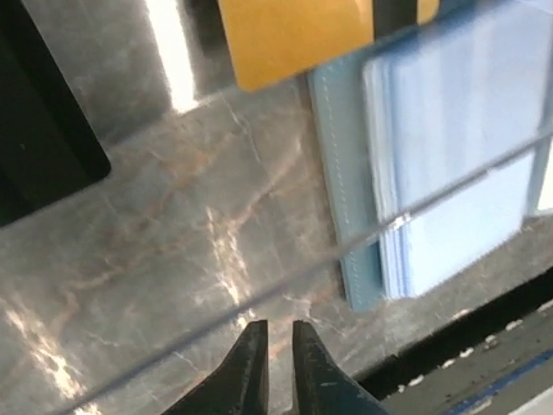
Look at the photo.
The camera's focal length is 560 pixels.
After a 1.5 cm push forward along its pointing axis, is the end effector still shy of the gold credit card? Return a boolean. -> true
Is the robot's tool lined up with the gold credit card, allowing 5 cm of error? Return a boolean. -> false
